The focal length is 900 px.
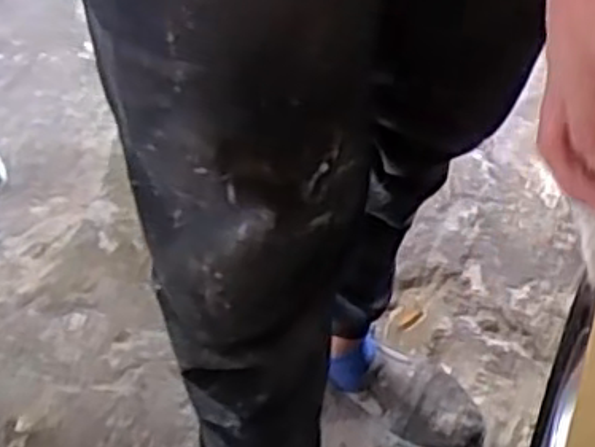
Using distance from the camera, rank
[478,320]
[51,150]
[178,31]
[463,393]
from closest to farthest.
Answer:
[178,31], [463,393], [478,320], [51,150]

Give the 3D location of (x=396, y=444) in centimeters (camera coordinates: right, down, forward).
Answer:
(12.3, 27.5, 110.5)

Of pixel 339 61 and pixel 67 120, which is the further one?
pixel 67 120

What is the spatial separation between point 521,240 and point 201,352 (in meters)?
0.70

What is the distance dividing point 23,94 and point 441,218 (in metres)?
0.72

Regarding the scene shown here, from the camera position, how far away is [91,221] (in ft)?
4.46

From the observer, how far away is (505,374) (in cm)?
115.3

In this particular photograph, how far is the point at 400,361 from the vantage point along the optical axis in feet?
3.67

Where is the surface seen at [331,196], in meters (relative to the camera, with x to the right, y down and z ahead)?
(0.024, -0.019, 0.633)

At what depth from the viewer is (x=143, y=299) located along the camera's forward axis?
1.26 metres

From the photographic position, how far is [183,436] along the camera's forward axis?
1128 mm

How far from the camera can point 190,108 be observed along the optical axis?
1.922 ft

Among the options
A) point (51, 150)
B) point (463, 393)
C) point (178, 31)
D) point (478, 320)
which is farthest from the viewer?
point (51, 150)

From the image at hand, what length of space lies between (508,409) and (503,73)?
0.53 meters

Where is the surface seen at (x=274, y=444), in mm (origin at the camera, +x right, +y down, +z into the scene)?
(-20, 196, 796)

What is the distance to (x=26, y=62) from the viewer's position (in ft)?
5.24

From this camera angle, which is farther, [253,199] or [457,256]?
[457,256]

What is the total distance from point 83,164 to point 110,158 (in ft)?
0.14

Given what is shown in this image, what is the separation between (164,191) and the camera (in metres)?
0.66

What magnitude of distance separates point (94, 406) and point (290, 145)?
2.247ft

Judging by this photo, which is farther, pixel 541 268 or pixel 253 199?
pixel 541 268

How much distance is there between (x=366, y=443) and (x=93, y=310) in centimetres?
42.5

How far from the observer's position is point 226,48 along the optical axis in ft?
1.84
